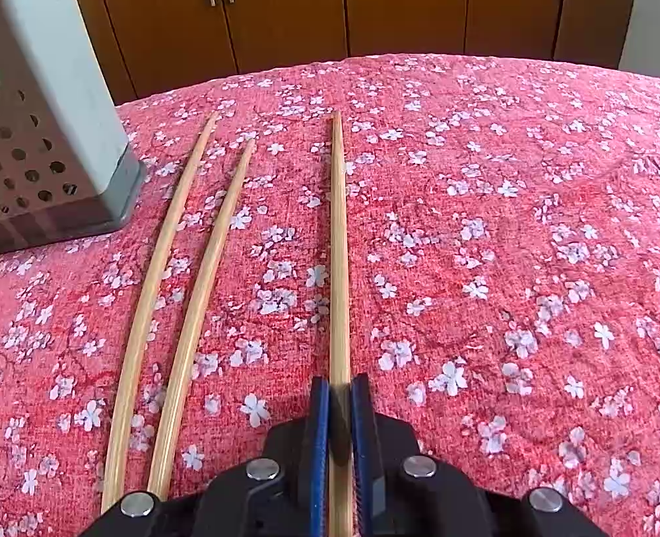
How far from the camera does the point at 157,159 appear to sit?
22.3cm

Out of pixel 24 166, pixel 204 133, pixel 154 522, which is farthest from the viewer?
pixel 204 133

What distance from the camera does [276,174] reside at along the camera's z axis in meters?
0.201

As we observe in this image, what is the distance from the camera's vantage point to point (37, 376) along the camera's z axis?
5.29 inches

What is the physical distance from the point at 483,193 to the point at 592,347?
0.291 ft

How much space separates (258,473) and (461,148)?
0.622ft

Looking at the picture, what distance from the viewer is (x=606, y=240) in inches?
6.20

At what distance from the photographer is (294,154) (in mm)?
209

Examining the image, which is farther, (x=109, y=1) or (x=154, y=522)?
(x=109, y=1)

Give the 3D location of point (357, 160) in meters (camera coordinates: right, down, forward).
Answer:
(0.014, -0.055, 0.203)

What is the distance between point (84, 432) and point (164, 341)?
4.8 cm

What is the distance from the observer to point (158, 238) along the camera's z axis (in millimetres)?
179

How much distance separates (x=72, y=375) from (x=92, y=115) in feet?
0.387

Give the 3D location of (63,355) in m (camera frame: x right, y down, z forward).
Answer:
(-0.112, 0.035, 0.141)

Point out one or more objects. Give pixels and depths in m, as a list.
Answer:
- single chopstick (338,254): 0.158 m

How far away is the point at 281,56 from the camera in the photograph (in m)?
1.207

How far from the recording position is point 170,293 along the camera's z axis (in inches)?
6.18
